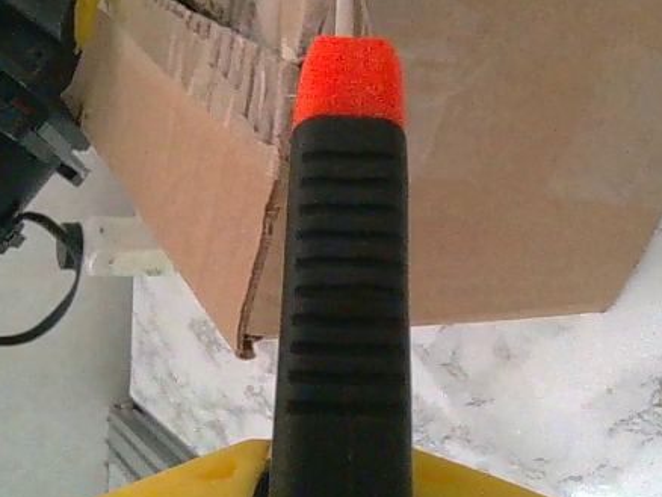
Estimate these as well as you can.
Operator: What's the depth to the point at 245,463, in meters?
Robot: ~0.082 meters
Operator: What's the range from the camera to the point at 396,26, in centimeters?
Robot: ~11.6 centimeters
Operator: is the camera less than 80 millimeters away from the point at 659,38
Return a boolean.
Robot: false
